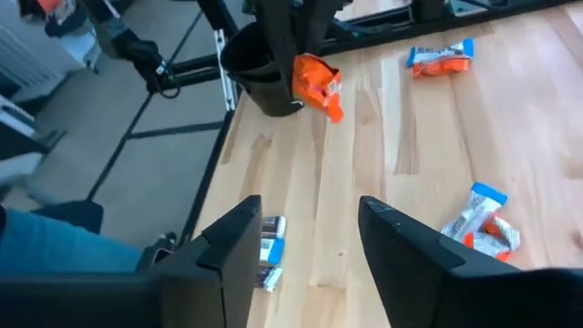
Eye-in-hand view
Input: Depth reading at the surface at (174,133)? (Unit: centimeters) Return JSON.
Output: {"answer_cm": 210.0}
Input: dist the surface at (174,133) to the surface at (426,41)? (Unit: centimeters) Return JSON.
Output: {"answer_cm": 191.5}
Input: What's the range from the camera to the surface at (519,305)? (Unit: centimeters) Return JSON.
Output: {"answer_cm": 4.1}
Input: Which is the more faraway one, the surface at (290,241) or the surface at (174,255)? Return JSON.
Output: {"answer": "surface at (290,241)"}
